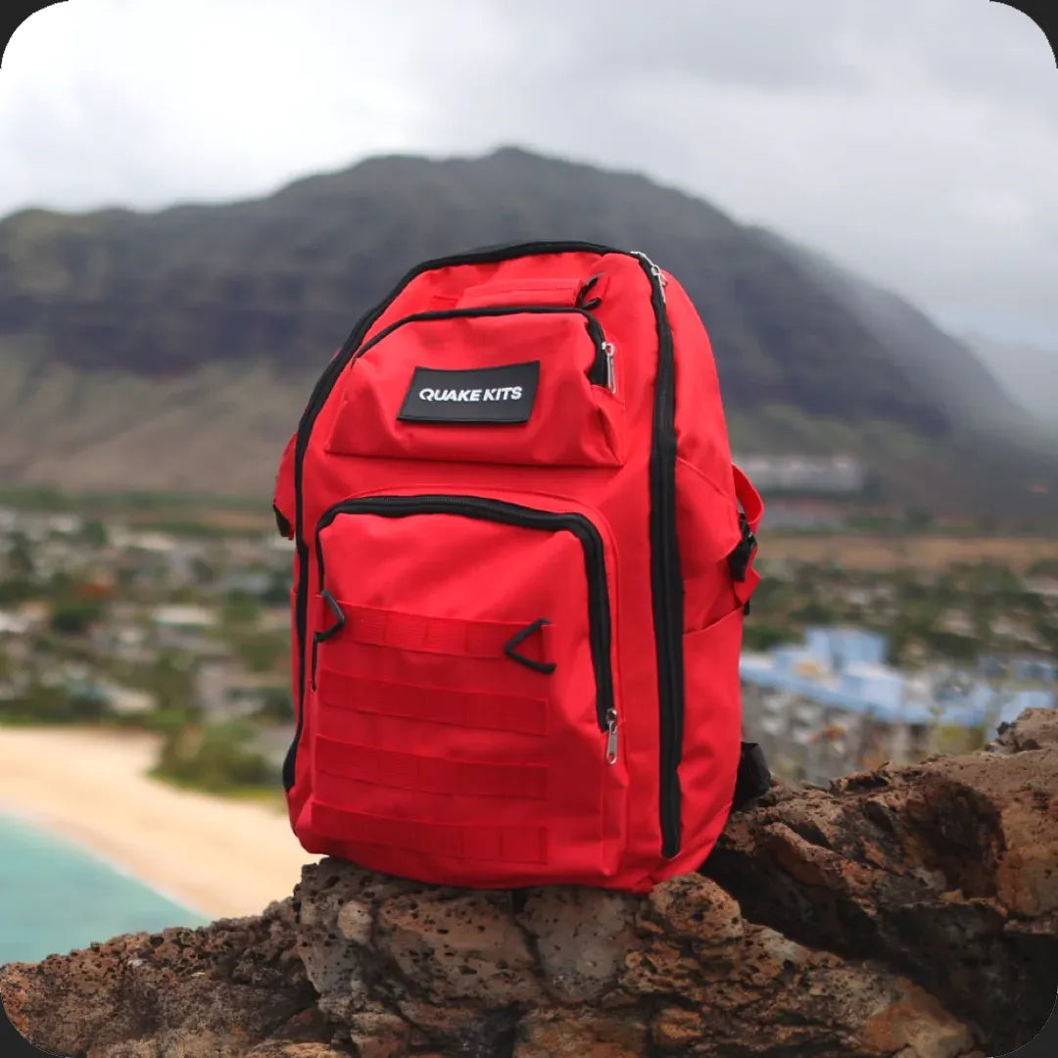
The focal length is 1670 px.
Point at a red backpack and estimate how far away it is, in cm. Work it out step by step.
Location: (517, 581)
Edge pixels: (506, 883), (533, 242)
Apparent size = √((533 − 506)² + (883 − 242)²) = 642 px
Physical size ≈ 46.3 cm
Depth = focal length × physical size ÷ apparent size = 1670 × 46.3 ÷ 642 = 120.4 cm
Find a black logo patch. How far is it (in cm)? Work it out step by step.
Location: (472, 395)
Edge pixels: (405, 401), (536, 388)
Apparent size = √((536 − 405)² + (401 − 388)²) = 132 px
Physical size ≈ 9.8 cm
Depth = focal length × physical size ÷ apparent size = 1670 × 9.8 ÷ 132 = 124.0 cm
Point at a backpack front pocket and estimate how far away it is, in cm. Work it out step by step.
Location: (463, 692)
Edge pixels: (438, 495), (489, 883)
Apparent size = √((489 − 438)² + (883 − 495)²) = 391 px
Physical size ≈ 27.3 cm
Depth = focal length × physical size ÷ apparent size = 1670 × 27.3 ÷ 391 = 116.6 cm
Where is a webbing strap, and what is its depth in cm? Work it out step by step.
Location: (437, 837)
Edge pixels: (314, 822), (545, 849)
Apparent size = √((545 − 314)² + (849 − 822)²) = 233 px
Physical size ≈ 16.3 cm
Depth = focal length × physical size ÷ apparent size = 1670 × 16.3 ÷ 233 = 116.8 cm
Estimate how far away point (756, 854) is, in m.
1.322
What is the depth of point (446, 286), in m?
1.376
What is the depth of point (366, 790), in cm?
119.7
